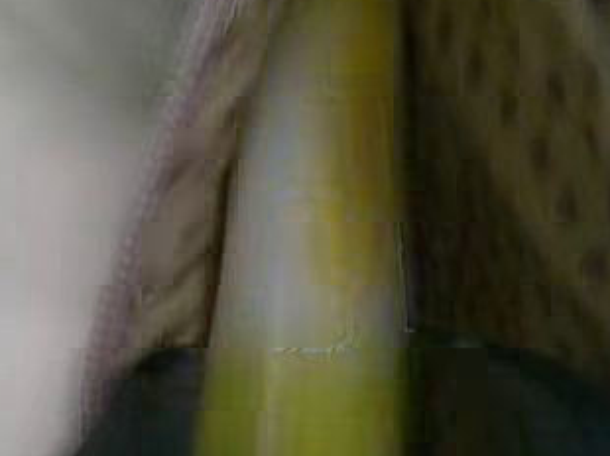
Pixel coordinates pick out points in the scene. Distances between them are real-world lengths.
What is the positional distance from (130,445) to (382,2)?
73mm

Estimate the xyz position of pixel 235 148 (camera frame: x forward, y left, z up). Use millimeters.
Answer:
(109, 10, 11)

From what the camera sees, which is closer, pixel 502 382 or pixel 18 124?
pixel 502 382

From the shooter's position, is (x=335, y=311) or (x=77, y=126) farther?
(x=77, y=126)

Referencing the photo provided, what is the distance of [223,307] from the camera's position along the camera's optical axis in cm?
10.2

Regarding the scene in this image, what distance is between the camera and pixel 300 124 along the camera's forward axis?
0.355ft

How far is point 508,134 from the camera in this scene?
0.118m

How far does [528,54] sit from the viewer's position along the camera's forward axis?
0.110 m

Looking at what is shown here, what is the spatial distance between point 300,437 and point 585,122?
2.09 inches

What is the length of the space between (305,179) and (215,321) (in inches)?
0.88

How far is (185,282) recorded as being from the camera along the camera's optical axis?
0.349 feet

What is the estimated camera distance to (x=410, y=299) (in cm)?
12.8

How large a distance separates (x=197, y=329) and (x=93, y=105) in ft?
0.178

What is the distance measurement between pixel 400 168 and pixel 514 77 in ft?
0.067

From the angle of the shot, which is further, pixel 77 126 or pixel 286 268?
pixel 77 126

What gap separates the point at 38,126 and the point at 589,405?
97mm

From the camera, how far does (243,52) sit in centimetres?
10.9

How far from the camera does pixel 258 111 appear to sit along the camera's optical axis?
0.358 ft

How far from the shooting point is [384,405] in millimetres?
97

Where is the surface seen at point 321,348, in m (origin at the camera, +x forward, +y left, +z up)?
(0.098, -0.002, -0.015)

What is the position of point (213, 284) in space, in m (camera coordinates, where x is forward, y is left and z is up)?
(0.107, 0.013, -0.008)
